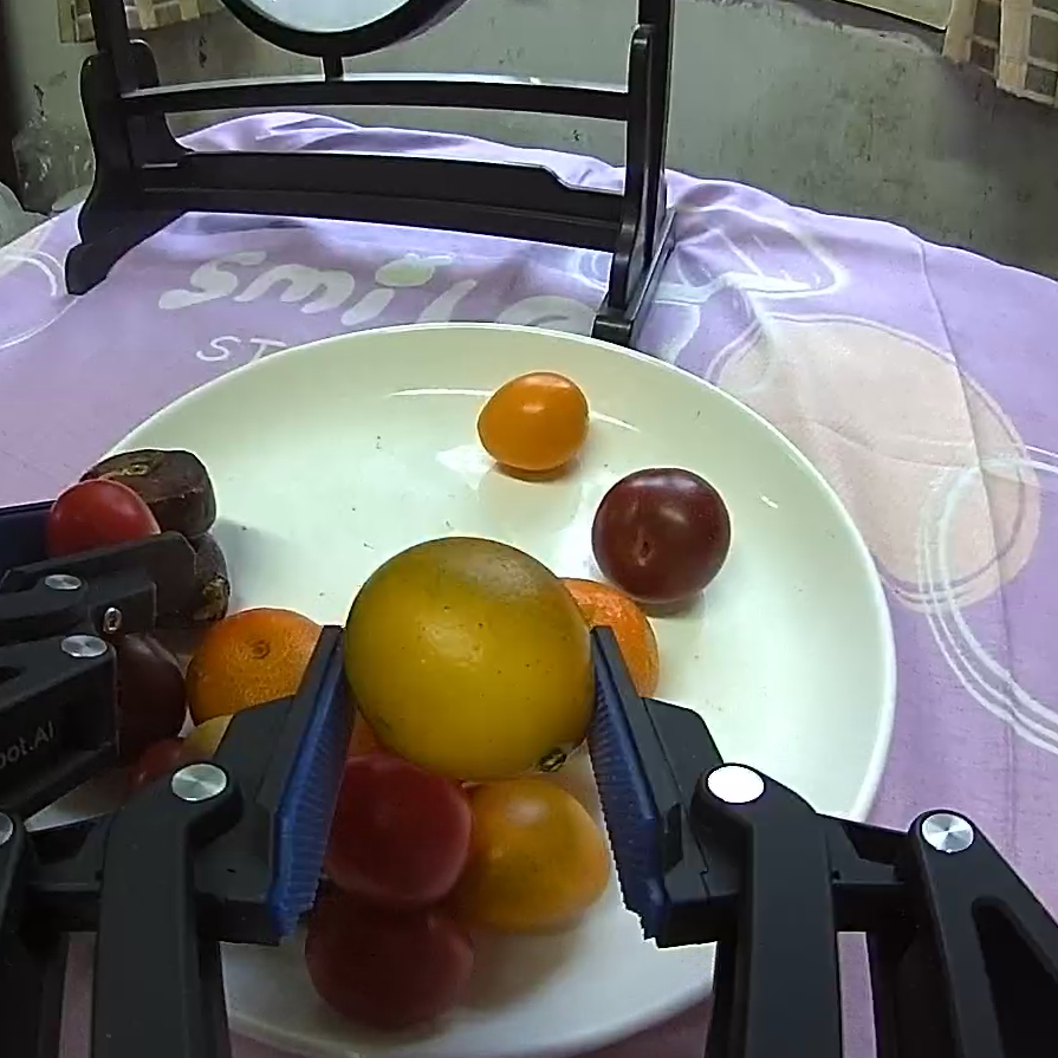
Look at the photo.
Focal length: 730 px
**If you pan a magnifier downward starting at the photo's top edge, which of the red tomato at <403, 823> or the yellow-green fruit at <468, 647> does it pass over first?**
the yellow-green fruit

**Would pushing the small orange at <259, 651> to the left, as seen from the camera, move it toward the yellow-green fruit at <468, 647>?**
no

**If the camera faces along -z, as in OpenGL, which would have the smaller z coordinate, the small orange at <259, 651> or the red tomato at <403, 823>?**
the small orange

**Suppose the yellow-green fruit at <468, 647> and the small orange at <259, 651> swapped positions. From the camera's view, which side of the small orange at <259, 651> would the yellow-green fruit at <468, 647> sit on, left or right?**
left

